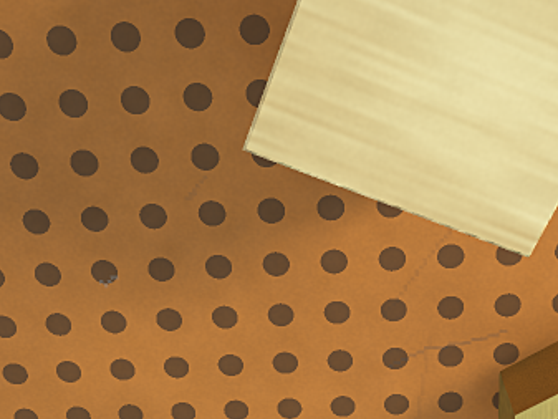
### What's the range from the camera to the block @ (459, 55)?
That's 8.1 cm.

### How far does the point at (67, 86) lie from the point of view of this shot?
Roughly 12.6 cm from the viewpoint.

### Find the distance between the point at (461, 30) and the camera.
8.0 cm, roughly.

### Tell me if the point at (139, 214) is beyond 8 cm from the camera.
Yes.

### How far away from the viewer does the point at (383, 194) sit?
8.8 cm or so.

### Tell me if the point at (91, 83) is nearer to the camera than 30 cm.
Yes.

